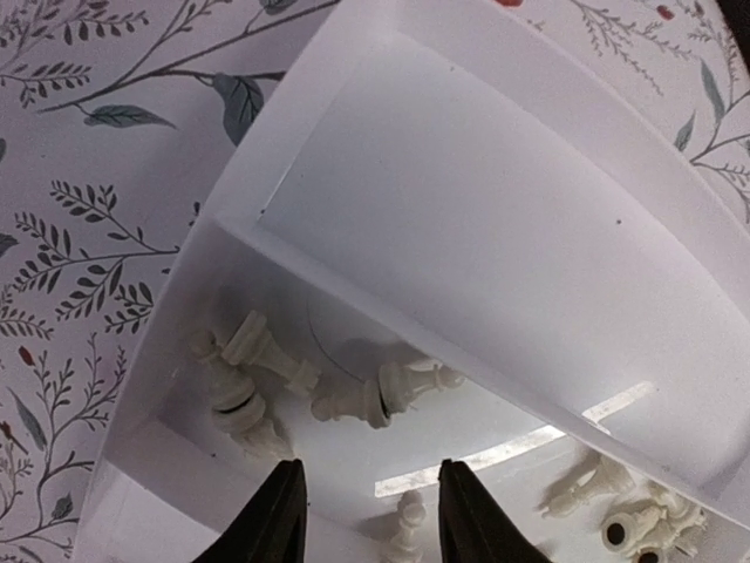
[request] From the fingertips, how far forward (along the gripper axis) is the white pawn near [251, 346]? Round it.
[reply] Approximately 3 cm
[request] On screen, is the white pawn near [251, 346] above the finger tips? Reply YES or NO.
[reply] YES
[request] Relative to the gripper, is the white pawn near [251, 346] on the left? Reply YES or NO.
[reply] YES
